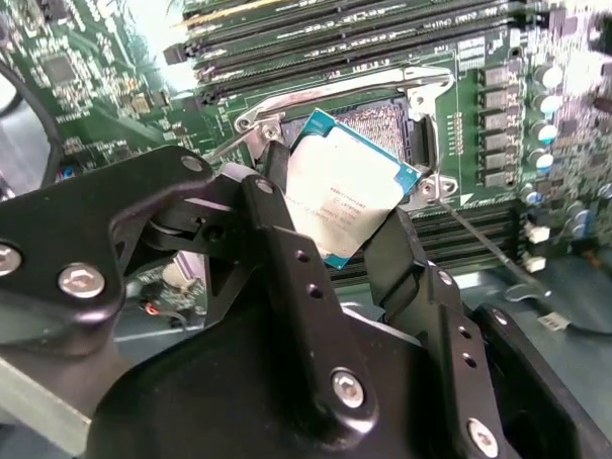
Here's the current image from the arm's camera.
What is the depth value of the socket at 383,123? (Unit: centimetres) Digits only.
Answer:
18.9
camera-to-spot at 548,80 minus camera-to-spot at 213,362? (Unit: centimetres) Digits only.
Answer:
10.9
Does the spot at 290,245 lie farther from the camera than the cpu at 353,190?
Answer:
No.
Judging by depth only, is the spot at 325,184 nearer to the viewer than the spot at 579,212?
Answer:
Yes.
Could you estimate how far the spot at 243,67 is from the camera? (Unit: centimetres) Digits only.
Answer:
17.5
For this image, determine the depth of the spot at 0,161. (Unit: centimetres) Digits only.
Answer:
22.0
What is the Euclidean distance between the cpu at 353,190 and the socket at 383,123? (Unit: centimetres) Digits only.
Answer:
6.1
